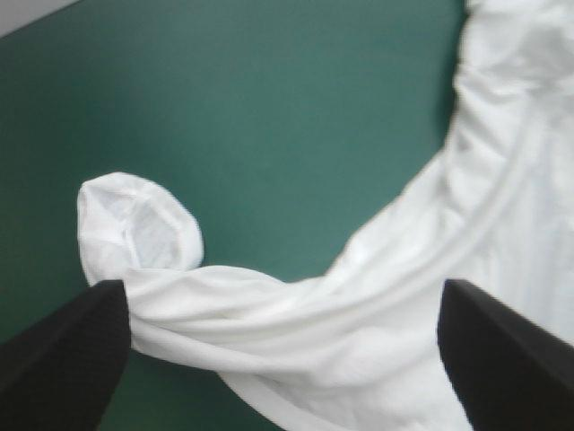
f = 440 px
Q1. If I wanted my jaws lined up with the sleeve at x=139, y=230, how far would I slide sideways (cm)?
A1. 11.4 cm to the left

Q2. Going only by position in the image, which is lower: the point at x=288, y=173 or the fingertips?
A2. the fingertips

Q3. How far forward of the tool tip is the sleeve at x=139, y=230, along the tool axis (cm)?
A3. approx. 22.0 cm

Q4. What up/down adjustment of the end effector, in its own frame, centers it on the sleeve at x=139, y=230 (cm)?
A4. 8.0 cm down

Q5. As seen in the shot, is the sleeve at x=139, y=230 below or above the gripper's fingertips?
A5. above

